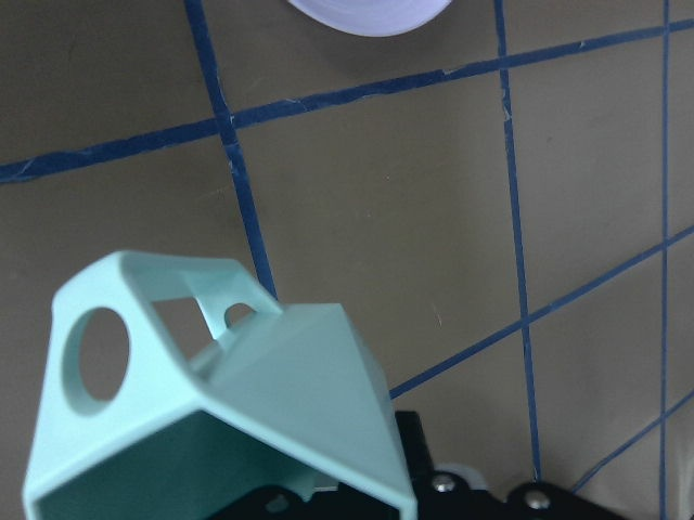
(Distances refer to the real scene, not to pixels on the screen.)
(1) How far does the spot at pixel (403, 62) sit from the spot at pixel (653, 189)?
Solution: 0.367 metres
(2) How far does the spot at pixel (56, 26) sit from the spot at pixel (15, 276)?
Solution: 0.133 metres
(3) How far does the spot at pixel (560, 263) sit from the spot at pixel (640, 35)?
Solution: 0.242 metres
